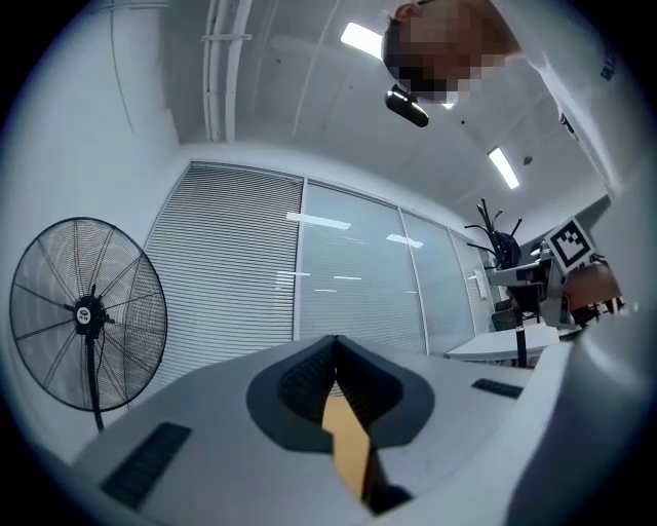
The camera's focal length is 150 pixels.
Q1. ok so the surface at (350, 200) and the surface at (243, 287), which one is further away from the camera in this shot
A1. surface at (350, 200)

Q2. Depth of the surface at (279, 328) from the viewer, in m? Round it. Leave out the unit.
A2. 0.82

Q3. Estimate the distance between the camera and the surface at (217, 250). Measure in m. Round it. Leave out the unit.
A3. 0.85

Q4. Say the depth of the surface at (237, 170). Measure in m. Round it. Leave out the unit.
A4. 1.11

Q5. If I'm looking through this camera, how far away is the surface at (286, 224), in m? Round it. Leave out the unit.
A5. 1.08

